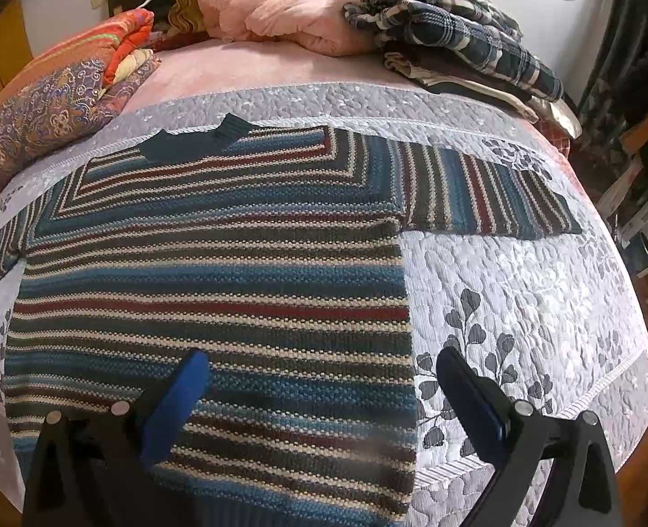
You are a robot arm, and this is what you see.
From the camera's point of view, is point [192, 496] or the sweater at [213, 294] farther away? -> The sweater at [213, 294].
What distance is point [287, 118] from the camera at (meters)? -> Around 0.411 meters.
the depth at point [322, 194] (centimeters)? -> Around 30.1 centimeters.
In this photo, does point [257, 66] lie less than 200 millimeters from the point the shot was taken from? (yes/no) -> No.
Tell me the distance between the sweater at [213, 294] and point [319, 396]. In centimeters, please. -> Around 13.0 centimeters.
